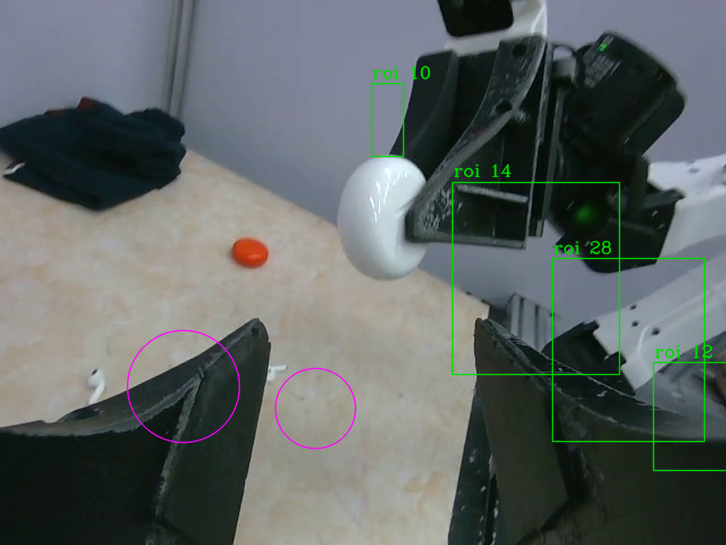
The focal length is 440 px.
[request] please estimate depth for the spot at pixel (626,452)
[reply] approximately 6.0 cm
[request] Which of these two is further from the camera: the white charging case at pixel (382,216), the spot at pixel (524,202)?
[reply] the spot at pixel (524,202)
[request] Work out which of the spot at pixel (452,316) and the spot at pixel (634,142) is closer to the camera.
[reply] the spot at pixel (634,142)
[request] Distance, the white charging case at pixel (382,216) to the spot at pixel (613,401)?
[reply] approximately 9.7 cm
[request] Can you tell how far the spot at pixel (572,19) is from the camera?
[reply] approximately 58.4 cm
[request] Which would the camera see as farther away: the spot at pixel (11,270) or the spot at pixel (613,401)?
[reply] the spot at pixel (11,270)
